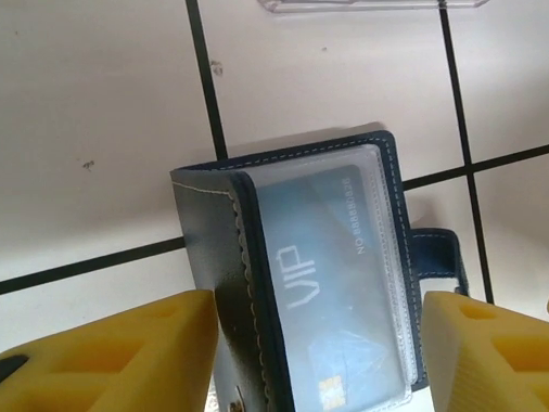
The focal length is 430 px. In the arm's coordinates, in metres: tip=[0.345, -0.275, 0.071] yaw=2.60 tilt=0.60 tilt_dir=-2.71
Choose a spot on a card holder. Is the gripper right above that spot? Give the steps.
Card holder: pixel (311, 259)
Where the gripper would land: (264, 261)
Gap right in the picture ≈ 0.017 m
Gap up in the picture ≈ 0.000 m
Picture right, in the arm's axes = (cos(yaw), sin(yaw)) = (cos(2.60), sin(2.60)) = (-0.857, 0.516)
Picture up, in the arm's axes = (-sin(yaw), cos(yaw)) = (-0.516, -0.857)
Move = gap right × picture right + gap up × picture up = 0.017 × (-0.857, 0.516) + 0.000 × (-0.516, -0.857) = (-0.015, 0.009) m
Goal = tip + move = (0.345, -0.275) + (-0.015, 0.009) = (0.330, -0.266) m
Length of the move = √((-0.015)² + 0.009²) = 0.017 m
Lined up (within 0.02 m)? 0.017 < 0.02, so yes
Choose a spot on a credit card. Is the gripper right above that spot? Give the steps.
Credit card: pixel (319, 346)
Where the gripper would land: (264, 261)
Gap right in the picture ≈ 0.019 m
Gap up in the picture ≈ -0.030 m
Picture right, in the arm's axes = (cos(yaw), sin(yaw)) = (cos(2.60), sin(2.60)) = (-0.857, 0.516)
Picture up, in the arm's axes = (-sin(yaw), cos(yaw)) = (-0.516, -0.857)
Move = gap right × picture right + gap up × picture up = 0.019 × (-0.857, 0.516) + (-0.030) × (-0.516, -0.857) = (-0.001, 0.036) m
Goal = tip + move = (0.345, -0.275) + (-0.001, 0.036) = (0.344, -0.239) m
Length of the move = √((-0.001)² + 0.036²) = 0.036 m
Lined up (within 0.02 m)? 0.036 ≥ 0.02, so no
